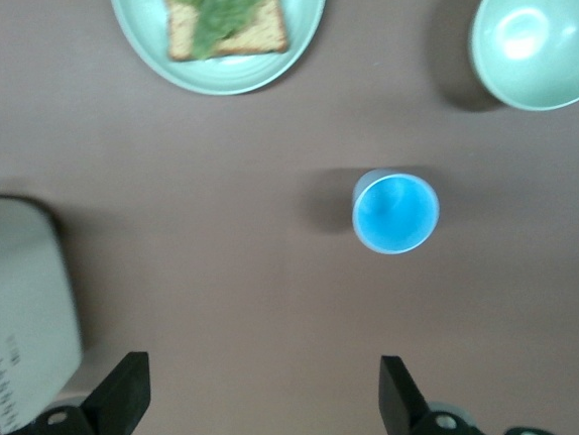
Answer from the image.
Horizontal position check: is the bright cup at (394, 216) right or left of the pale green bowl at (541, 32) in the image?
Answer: left
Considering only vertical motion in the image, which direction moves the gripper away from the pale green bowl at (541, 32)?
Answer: down
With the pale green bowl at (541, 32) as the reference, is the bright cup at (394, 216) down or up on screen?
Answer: down
